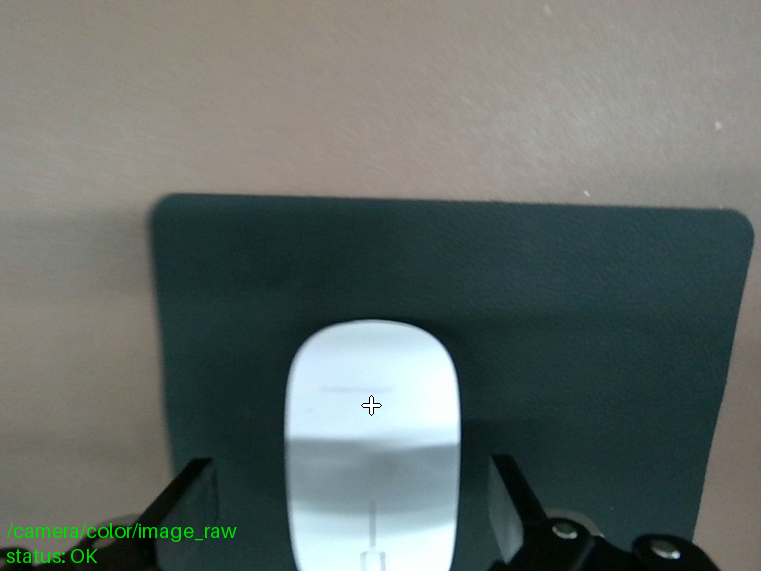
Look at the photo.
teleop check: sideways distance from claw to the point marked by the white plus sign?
right by 0.6 cm
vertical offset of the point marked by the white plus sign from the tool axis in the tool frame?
up by 2.6 cm
